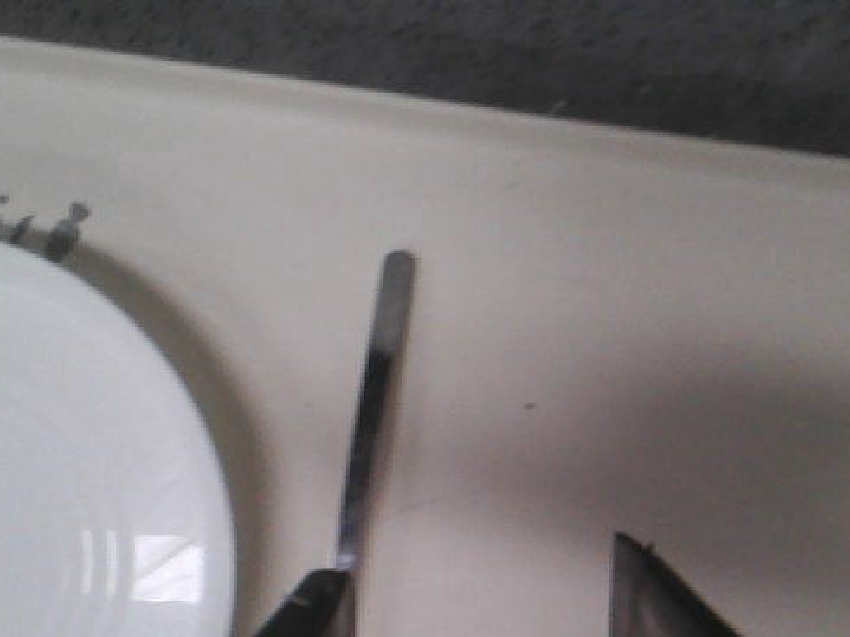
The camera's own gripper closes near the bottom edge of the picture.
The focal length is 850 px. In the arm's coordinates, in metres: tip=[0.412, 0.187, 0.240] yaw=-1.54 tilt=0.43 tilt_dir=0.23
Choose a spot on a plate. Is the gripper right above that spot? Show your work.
Plate: pixel (80, 520)
Going straight down, the gripper lands at: (531, 535)
Gap right in the image ≈ -0.125 m
Gap up in the image ≈ 0.008 m
Image right, in the arm's axes = (cos(yaw), sin(yaw)) = (cos(-1.54), sin(-1.54)) = (0.031, -1.000)
Image up, in the arm's axes = (-sin(yaw), cos(yaw)) = (1.000, 0.031)
Move = gap right * image right + gap up * image up = -0.125 * (0.031, -1.000) + 0.008 * (1.000, 0.031) = (0.004, 0.125) m
Goal = tip + move = (0.412, 0.187) + (0.004, 0.125) = (0.416, 0.312) m
Length of the move = sqrt(0.004^2 + 0.125^2) = 0.125 m
Lined up (within 0.02 m)? 0.125 >= 0.02, so no
